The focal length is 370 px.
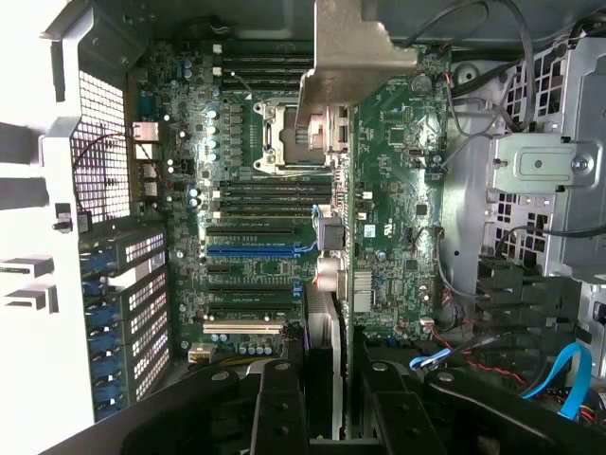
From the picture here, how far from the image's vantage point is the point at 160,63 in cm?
36.3

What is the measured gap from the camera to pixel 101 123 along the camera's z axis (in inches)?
11.60

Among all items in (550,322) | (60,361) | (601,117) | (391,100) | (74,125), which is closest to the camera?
(74,125)

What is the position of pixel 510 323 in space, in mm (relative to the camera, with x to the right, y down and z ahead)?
(183, 80, 324)

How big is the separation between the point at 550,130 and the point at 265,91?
0.26 meters

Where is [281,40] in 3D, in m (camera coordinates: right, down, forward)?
(-0.020, -0.186, 0.360)

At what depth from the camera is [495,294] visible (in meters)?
0.32

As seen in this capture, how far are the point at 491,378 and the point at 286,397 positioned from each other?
323 mm

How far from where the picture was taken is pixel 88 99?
0.27 metres

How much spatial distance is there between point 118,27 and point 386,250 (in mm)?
304

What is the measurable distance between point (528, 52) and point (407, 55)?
273mm

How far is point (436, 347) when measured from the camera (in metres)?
0.39

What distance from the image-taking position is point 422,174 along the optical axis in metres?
0.38

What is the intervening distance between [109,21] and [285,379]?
0.892 ft

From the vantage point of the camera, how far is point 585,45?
29.3cm

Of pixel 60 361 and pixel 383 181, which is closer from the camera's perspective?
pixel 383 181

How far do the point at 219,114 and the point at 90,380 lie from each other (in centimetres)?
25.5

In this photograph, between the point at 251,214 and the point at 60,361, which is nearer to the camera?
the point at 251,214

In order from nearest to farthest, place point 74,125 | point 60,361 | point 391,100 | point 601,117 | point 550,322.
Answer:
point 74,125, point 601,117, point 550,322, point 391,100, point 60,361

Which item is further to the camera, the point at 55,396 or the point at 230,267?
the point at 55,396

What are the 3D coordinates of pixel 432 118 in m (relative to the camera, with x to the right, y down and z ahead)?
(0.131, -0.114, 0.373)

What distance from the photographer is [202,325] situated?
0.40 metres

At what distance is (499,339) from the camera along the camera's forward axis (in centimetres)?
32.4
